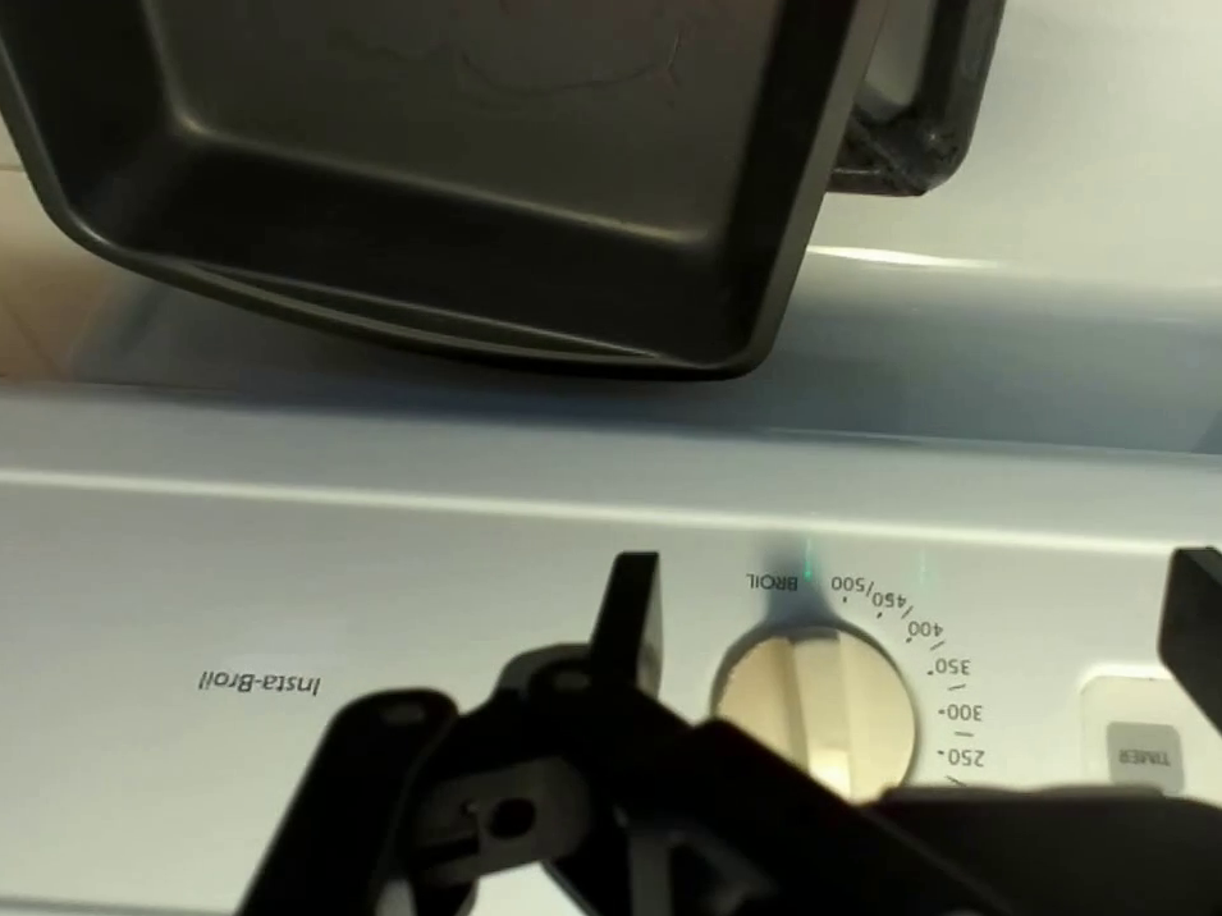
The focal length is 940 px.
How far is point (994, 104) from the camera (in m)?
0.311
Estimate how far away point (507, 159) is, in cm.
30.3
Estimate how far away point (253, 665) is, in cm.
23.9
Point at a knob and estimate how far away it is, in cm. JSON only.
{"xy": [820, 710], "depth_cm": 22.4}
